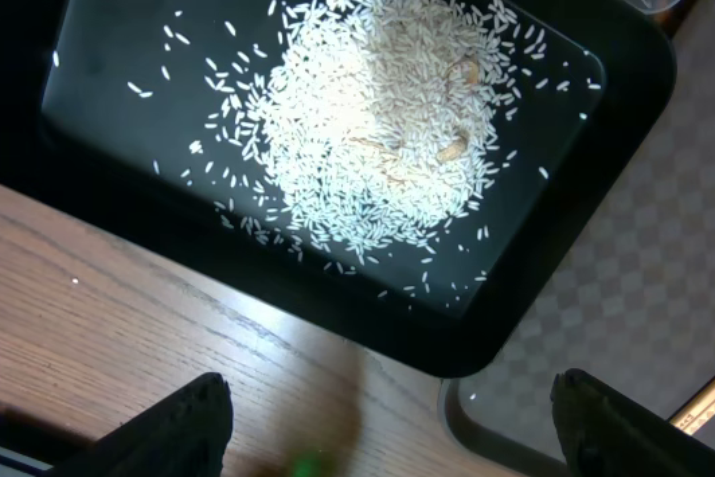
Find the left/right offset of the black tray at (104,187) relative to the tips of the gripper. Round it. 6 inches left
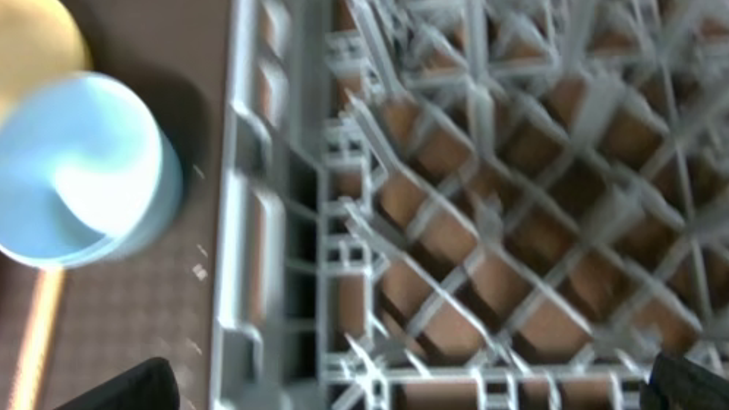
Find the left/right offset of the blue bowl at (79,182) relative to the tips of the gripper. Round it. 9 inches left
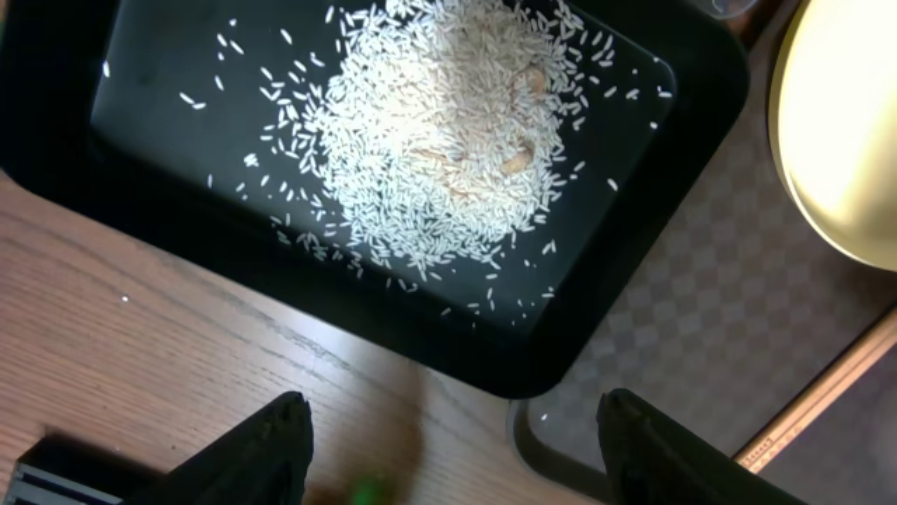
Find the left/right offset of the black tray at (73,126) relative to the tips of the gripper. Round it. 7 inches left
